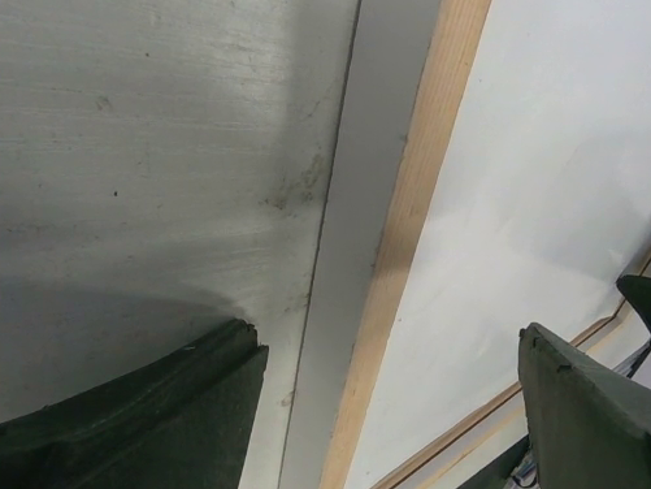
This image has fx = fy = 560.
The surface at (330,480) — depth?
Around 7.9 in.
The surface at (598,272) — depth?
Around 13.6 in.
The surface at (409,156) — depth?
Around 4.8 in.
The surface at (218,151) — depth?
Around 4.5 in.
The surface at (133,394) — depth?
Around 3.8 in.
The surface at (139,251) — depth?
Around 4.6 in.
